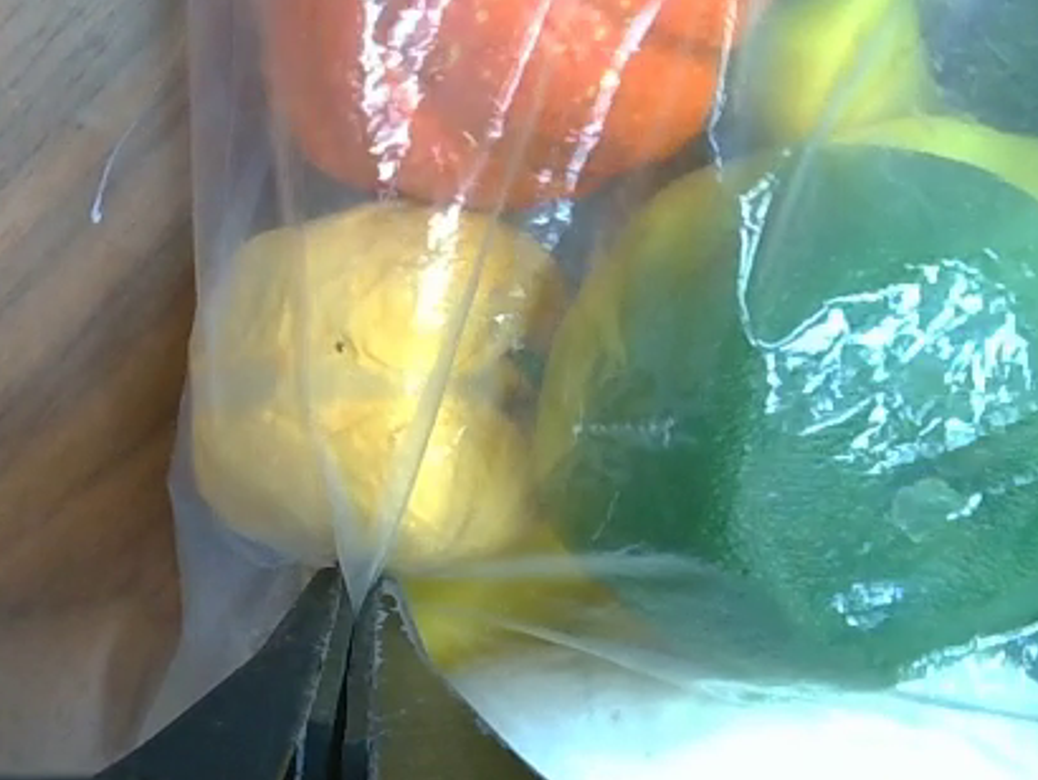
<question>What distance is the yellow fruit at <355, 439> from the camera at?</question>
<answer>Maybe 0.144 meters.</answer>
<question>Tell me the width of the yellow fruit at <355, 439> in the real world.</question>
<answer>Looks like 0.050 meters.</answer>
